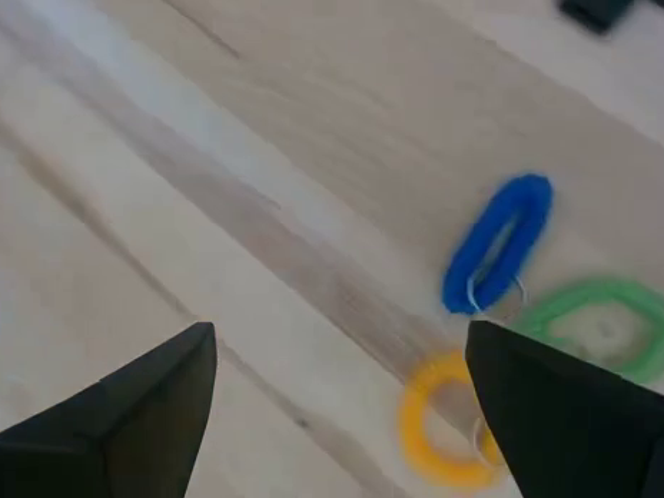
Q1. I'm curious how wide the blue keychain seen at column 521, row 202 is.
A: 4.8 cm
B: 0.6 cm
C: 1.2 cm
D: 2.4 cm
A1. D: 2.4 cm

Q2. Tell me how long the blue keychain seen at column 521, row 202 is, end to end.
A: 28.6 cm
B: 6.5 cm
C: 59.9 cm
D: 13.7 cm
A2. B: 6.5 cm

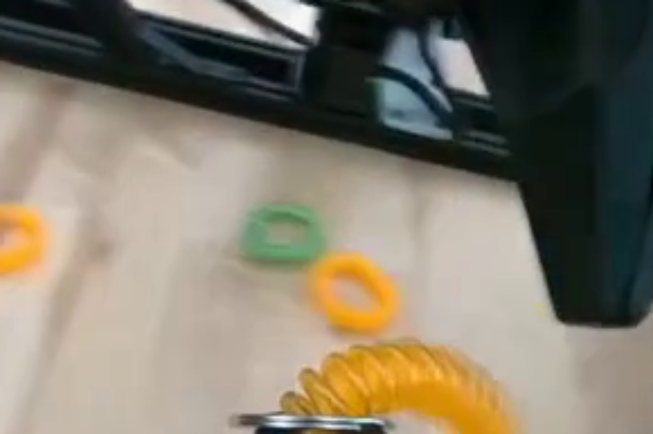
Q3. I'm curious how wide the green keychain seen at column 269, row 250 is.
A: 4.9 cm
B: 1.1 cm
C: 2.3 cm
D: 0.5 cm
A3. A: 4.9 cm

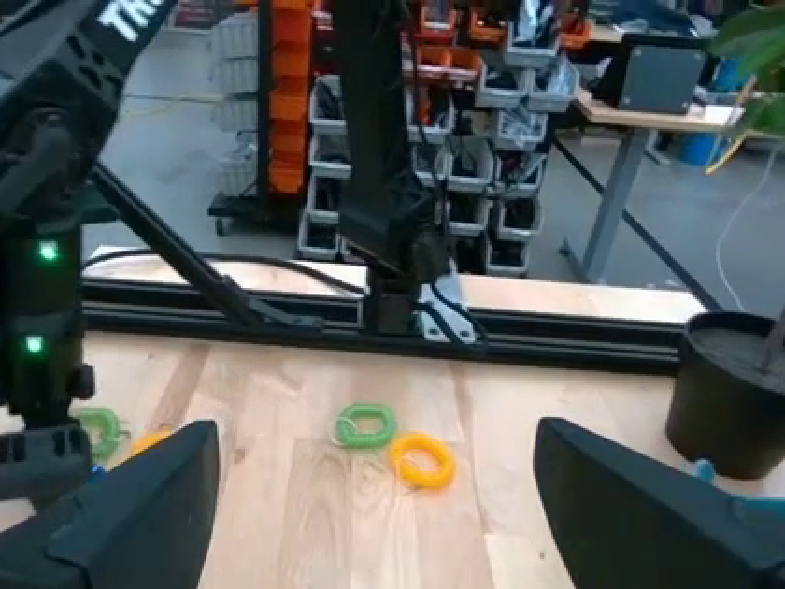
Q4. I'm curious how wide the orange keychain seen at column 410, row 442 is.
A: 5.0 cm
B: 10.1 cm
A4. A: 5.0 cm

